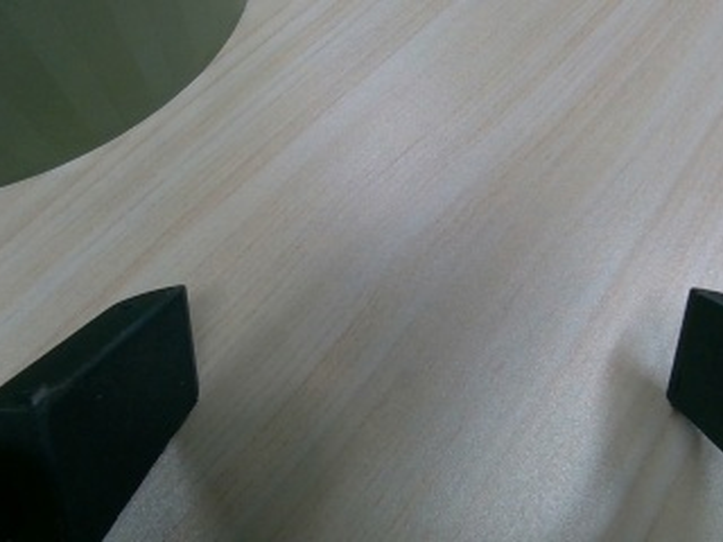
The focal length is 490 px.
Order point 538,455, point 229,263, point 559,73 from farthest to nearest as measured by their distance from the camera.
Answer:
point 559,73 > point 229,263 > point 538,455

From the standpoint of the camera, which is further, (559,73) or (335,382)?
(559,73)

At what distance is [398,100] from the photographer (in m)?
0.13

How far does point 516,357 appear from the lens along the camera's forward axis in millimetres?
98

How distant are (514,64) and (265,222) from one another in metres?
0.08

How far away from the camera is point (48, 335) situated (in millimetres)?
105

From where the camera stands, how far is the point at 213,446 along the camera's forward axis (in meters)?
0.09

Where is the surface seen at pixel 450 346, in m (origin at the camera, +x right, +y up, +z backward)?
(0.018, -0.016, -0.100)

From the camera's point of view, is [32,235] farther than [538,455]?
Yes

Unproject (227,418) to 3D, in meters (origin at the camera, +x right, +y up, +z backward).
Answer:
(-0.026, -0.029, -0.096)

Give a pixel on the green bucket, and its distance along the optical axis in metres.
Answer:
(32, 93), 0.108 metres

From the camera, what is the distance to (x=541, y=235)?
0.11 metres

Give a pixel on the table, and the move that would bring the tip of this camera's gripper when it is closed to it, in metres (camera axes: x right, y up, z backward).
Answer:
[453,170], offset (0.006, 0.031, -0.008)

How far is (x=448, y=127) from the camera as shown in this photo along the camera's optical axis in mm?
127

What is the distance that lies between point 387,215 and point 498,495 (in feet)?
0.21

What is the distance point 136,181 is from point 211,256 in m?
0.03

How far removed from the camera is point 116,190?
121 mm

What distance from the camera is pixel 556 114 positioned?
127 mm

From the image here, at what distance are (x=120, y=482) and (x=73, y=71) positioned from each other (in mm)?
90
